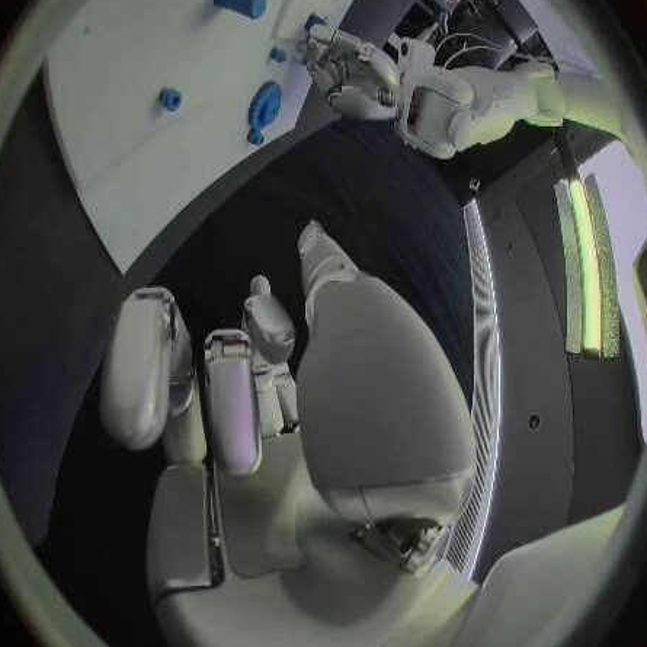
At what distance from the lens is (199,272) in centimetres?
27.1

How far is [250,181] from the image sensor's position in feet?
1.16

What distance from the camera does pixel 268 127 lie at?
25.0 centimetres

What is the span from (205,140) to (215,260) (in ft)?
0.55

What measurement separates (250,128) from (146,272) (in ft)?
0.71

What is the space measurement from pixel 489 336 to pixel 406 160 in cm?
144.3

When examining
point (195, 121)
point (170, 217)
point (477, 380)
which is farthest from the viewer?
point (477, 380)

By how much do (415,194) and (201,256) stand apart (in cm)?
158.1

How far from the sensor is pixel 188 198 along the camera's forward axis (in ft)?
0.63

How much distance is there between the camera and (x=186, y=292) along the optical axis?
9.99 inches

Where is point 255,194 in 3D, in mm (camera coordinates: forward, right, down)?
(362, -142, -219)

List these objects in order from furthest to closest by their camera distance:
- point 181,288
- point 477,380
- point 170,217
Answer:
point 477,380 > point 181,288 > point 170,217

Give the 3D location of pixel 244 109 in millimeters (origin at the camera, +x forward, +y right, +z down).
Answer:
(175, -95, -214)

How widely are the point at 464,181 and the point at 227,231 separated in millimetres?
3121

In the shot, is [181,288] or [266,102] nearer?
[266,102]

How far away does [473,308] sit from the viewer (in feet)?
4.68

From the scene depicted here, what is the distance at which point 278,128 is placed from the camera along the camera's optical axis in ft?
0.93

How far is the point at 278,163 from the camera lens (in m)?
0.42

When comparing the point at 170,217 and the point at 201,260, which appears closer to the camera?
the point at 170,217

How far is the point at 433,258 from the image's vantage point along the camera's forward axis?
3.896 feet

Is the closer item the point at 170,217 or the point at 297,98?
the point at 170,217

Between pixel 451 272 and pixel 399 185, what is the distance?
65.7 cm

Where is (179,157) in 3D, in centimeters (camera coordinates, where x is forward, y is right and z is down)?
(13.6, -14.4, -13.4)
